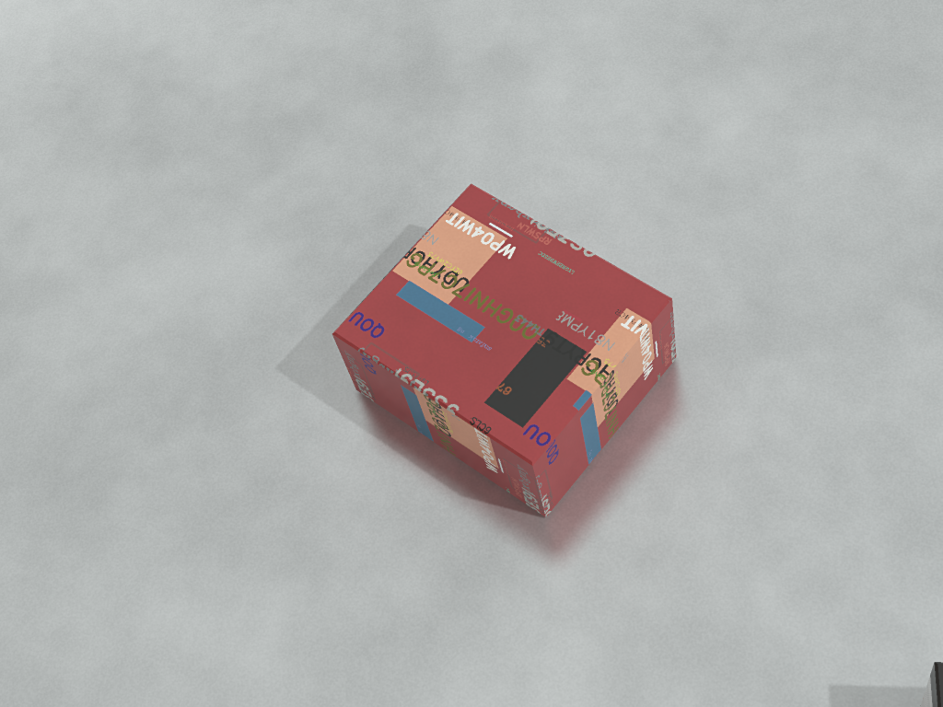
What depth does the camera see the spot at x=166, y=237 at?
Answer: 56.7 centimeters
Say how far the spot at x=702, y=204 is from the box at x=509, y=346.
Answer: 10.5 centimeters
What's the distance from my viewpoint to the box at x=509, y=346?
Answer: 47.6 centimeters
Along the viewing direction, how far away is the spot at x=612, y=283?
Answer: 48.2 centimeters
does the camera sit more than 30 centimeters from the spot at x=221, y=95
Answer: yes
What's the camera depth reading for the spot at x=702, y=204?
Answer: 53.9 centimeters
